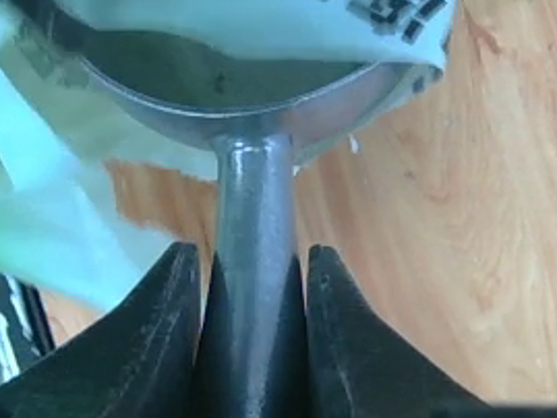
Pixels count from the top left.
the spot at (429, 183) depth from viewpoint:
33 cm
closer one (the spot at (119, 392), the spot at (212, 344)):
the spot at (119, 392)
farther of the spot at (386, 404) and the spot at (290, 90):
the spot at (290, 90)
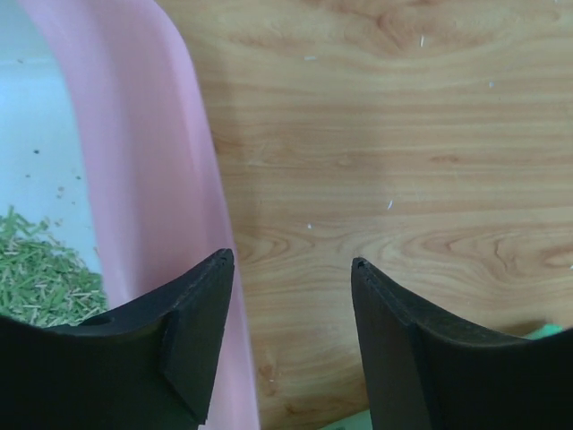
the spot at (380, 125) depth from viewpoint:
26 cm
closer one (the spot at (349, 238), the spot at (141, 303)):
the spot at (141, 303)
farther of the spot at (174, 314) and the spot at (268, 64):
the spot at (268, 64)
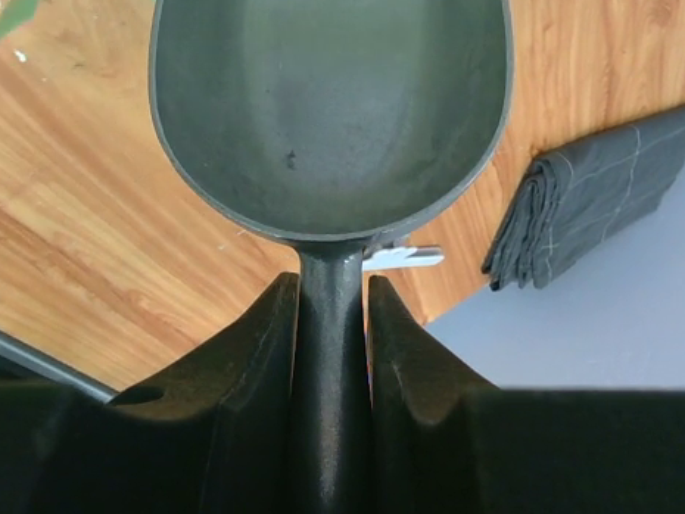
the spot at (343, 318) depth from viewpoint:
12 cm
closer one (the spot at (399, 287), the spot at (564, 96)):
the spot at (564, 96)
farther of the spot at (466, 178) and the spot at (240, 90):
the spot at (240, 90)
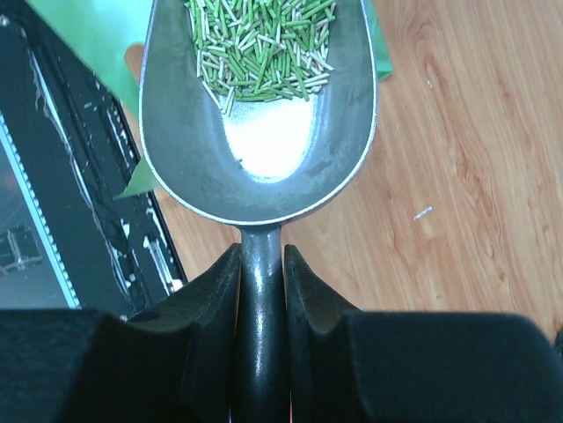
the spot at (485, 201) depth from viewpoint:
42 cm
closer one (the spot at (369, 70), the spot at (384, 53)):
the spot at (369, 70)
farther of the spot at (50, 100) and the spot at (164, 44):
the spot at (50, 100)
